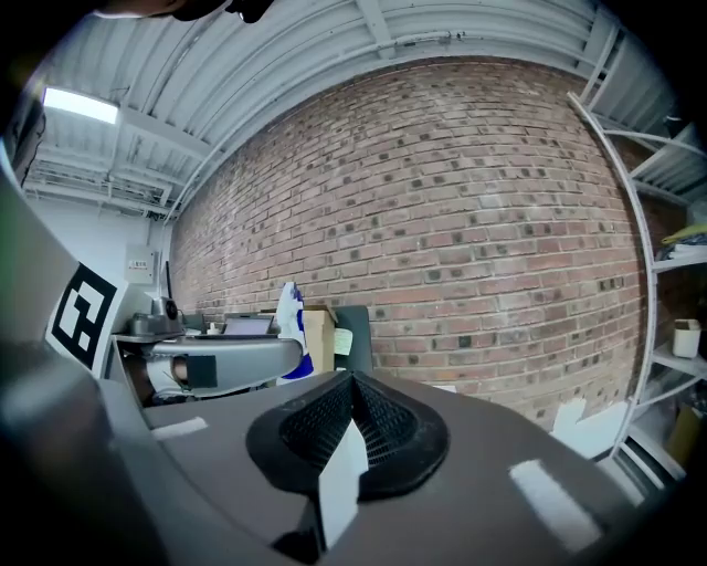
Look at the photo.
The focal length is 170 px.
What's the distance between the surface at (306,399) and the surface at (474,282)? About 58.1 cm
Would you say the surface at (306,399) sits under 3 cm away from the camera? No
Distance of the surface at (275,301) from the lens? About 78.6 cm
